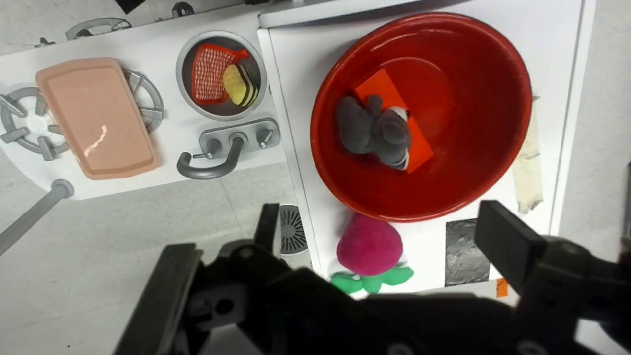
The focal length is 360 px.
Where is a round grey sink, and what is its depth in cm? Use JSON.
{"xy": [221, 117], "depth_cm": 68.9}
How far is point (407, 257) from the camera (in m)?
0.376
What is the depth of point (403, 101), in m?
0.305
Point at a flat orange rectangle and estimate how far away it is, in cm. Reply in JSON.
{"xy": [419, 154], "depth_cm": 31.0}
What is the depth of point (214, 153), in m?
0.676
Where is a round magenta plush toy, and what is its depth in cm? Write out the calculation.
Position in the image: (369, 246)
Edges: (342, 233), (398, 261)
Size in the image = √((398 - 342)² + (261 - 233)²) = 63 px
Physical size ≈ 5.9 cm
Depth = focal length × physical size / size in the image = 360 × 5.9 / 63 = 33.7 cm
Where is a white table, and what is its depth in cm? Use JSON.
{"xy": [153, 50], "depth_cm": 63.6}
